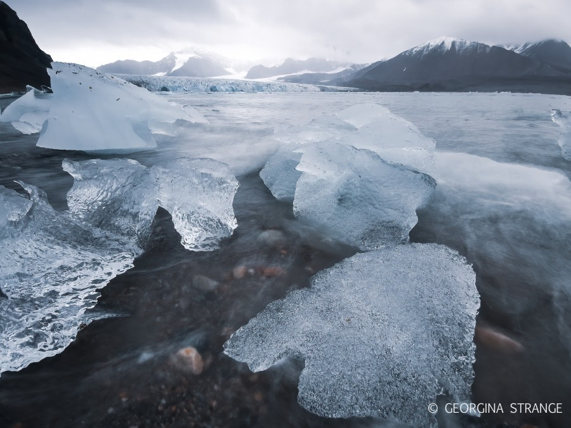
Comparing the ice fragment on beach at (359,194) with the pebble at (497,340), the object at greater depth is the ice fragment on beach.
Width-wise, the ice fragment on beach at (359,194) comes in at thirty-seven centimetres.
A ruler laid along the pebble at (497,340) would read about ten centimetres.
